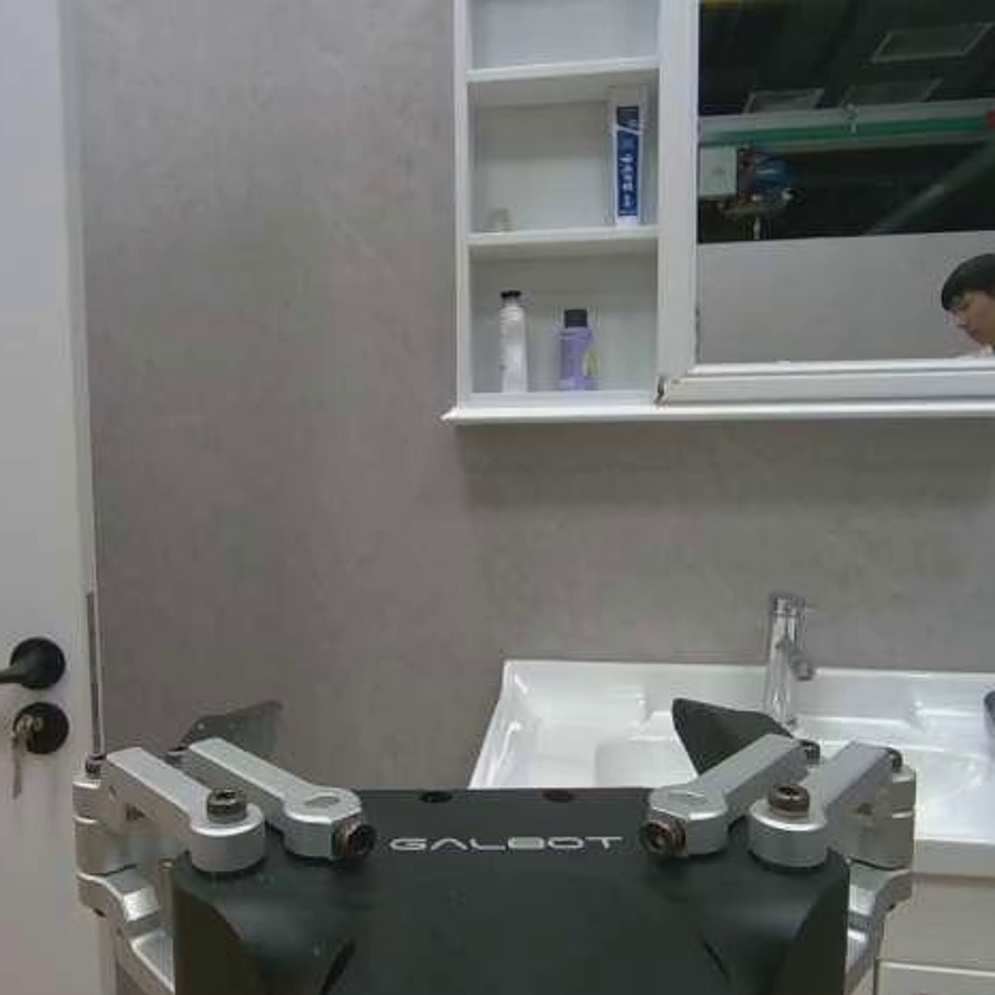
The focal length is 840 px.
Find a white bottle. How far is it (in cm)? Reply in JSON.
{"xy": [509, 319], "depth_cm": 121.0}
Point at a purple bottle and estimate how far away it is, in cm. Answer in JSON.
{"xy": [575, 340], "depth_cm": 121.2}
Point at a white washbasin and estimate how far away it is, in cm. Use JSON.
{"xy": [575, 724], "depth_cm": 122.0}
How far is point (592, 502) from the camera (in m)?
1.28
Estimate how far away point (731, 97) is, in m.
1.10
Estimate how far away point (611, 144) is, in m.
1.20
